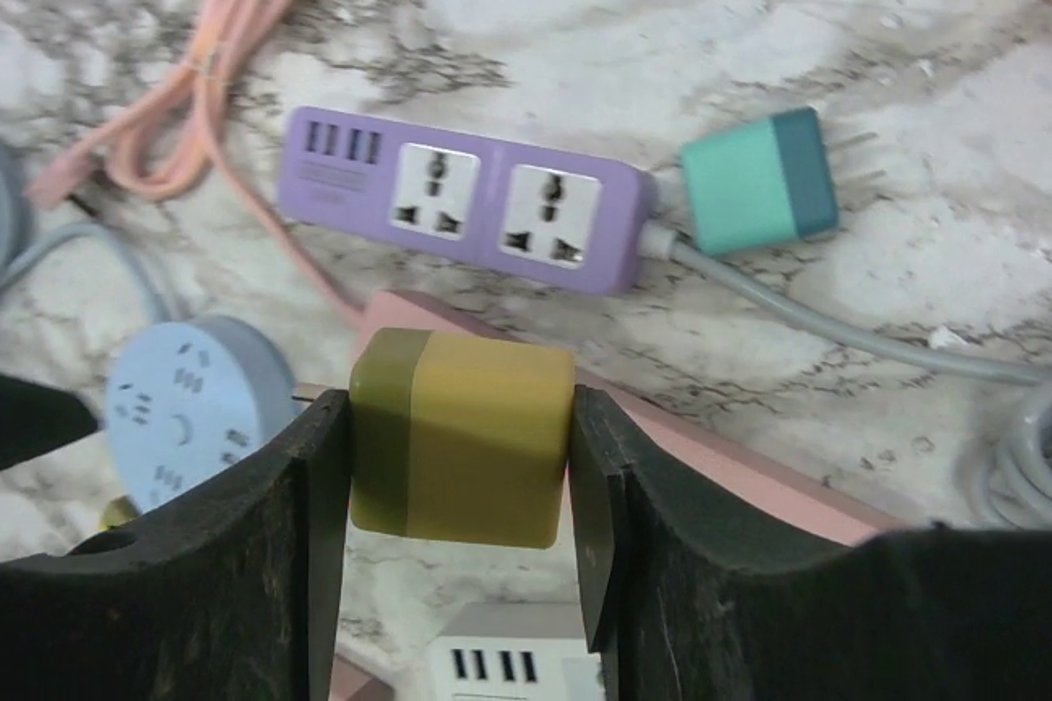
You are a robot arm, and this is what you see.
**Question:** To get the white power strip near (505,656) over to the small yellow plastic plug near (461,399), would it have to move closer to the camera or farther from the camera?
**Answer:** Closer.

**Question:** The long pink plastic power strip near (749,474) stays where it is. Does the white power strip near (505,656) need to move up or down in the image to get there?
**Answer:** Up.

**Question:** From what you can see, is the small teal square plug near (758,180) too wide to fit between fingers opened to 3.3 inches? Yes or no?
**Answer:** No.

